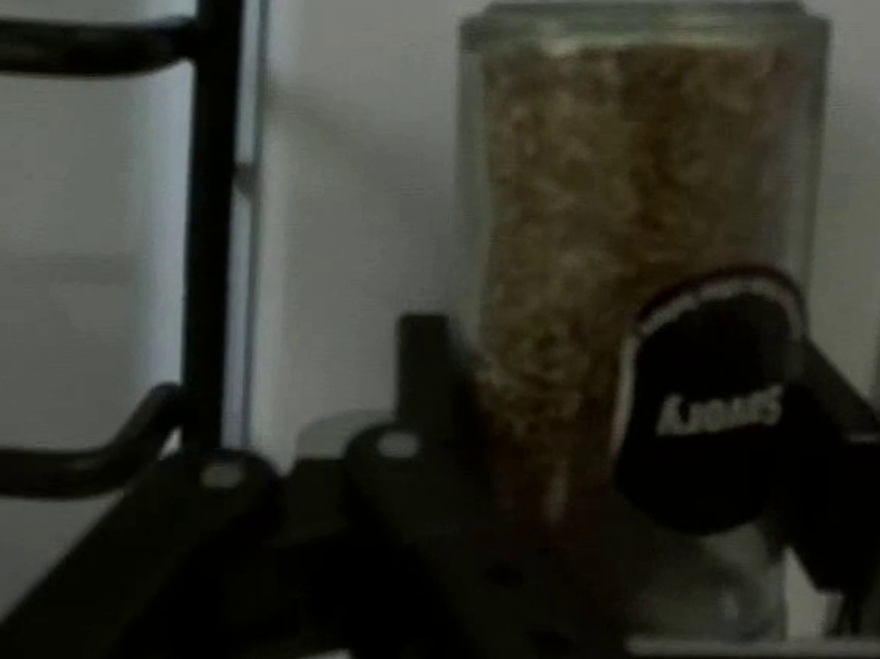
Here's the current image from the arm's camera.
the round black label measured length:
33 millimetres
